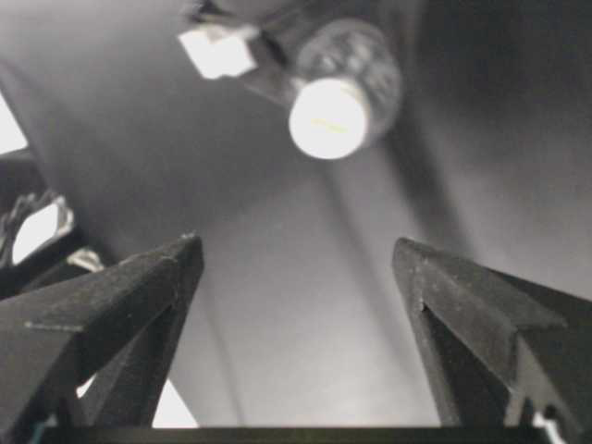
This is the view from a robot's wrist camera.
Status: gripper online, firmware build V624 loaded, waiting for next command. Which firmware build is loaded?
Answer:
V624
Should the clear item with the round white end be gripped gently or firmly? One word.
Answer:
Gently
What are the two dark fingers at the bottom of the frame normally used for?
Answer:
Gripping and picking up objects
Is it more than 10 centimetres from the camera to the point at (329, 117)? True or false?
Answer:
true
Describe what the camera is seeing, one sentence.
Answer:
Two dark gripper fingers are open over a grey surface, with a clear item with a round white end near the top and some blurry black and white objects around it.
